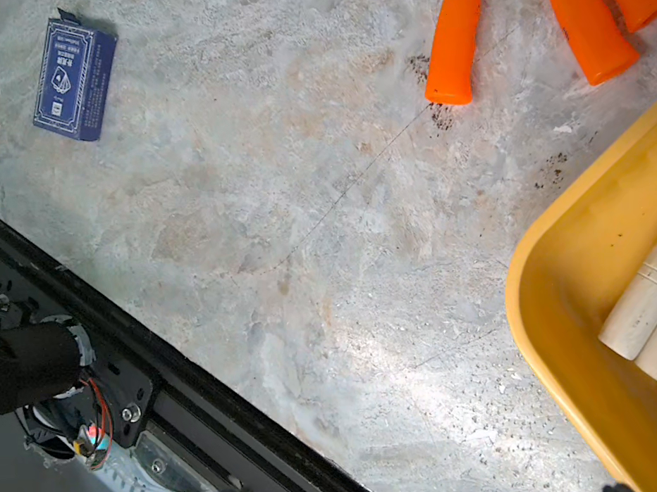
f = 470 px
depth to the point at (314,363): 38.3 centimetres
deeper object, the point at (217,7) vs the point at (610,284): the point at (217,7)
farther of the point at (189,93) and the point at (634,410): the point at (189,93)
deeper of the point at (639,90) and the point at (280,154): the point at (280,154)
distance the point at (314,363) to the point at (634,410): 22.8 centimetres
